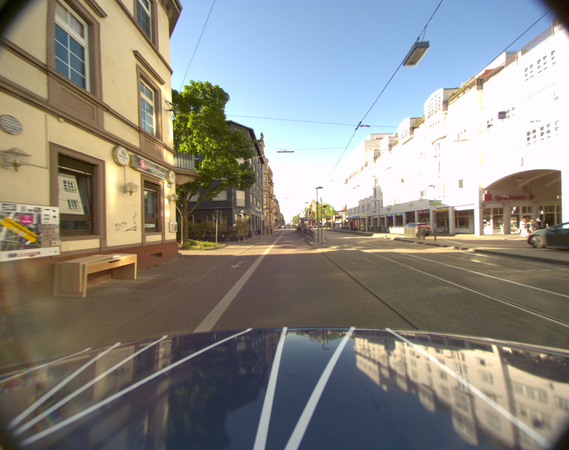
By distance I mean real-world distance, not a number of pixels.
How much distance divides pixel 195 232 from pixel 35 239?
64.0 feet

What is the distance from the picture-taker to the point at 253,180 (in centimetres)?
1717

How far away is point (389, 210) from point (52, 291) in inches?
1723

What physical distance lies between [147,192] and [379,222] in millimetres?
45076

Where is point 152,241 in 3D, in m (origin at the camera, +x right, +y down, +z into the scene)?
(-5.20, 0.56, 7.83)

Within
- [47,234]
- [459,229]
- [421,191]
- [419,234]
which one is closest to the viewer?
[47,234]

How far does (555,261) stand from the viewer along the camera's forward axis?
7730mm

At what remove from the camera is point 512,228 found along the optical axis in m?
21.6

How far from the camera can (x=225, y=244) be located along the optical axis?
19.9m

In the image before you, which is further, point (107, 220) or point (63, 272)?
point (107, 220)

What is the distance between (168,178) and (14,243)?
222 inches

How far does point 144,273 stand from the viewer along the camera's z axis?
713cm

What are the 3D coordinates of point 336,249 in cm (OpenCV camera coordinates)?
(328, 140, 1291)

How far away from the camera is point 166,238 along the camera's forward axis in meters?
8.73

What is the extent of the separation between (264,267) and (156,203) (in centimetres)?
520

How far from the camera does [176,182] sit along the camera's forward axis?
951 cm

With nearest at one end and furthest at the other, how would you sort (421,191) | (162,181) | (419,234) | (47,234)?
(47,234), (162,181), (419,234), (421,191)

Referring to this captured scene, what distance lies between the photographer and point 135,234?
6.98 meters

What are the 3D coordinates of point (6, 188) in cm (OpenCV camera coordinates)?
(-530, -74, 379)

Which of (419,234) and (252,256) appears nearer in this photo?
(252,256)

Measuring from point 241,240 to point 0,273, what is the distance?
19270 millimetres

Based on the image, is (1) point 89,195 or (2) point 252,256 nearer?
(1) point 89,195

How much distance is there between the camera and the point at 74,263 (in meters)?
4.88
